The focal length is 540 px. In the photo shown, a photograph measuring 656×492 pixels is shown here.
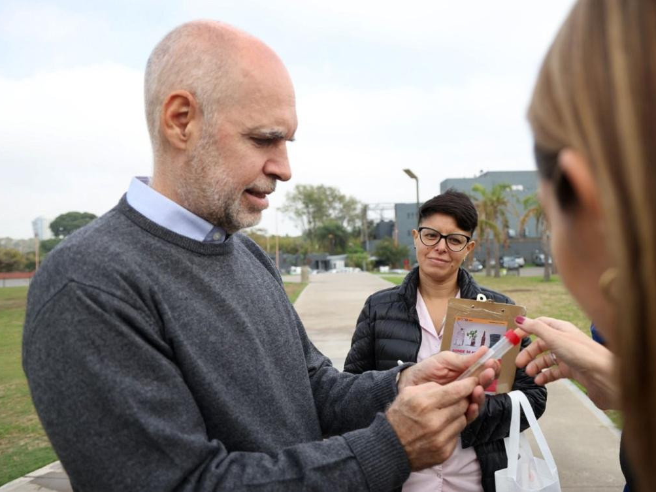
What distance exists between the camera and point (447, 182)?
6552 cm

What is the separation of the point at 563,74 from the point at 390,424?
96cm

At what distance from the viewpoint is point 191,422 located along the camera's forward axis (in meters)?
1.23

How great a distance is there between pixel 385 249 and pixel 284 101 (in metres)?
61.6

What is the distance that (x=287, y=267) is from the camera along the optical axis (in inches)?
2978

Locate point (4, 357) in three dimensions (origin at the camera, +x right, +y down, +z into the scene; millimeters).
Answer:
(-6242, 2161, 10648)

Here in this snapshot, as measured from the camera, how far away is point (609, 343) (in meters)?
0.69

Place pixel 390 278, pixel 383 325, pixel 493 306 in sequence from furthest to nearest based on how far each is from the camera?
pixel 390 278 → pixel 383 325 → pixel 493 306

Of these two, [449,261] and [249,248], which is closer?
[249,248]

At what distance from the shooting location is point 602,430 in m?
5.19

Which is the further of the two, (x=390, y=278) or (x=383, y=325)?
(x=390, y=278)

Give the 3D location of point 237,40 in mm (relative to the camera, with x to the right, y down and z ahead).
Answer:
(-265, -602, 1595)

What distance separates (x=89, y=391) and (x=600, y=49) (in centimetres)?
109

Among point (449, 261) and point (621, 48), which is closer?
point (621, 48)

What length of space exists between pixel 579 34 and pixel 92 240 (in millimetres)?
1168

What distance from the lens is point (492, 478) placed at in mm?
2625

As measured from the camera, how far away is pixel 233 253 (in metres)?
1.73

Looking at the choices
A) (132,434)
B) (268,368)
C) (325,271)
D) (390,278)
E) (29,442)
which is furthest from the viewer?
(325,271)

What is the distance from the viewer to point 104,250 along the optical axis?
1.34 metres

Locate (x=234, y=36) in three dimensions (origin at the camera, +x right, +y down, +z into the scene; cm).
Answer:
(-28, -62, 160)

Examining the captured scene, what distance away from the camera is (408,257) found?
66291mm

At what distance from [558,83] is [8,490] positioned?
4951 mm

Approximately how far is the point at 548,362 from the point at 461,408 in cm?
87
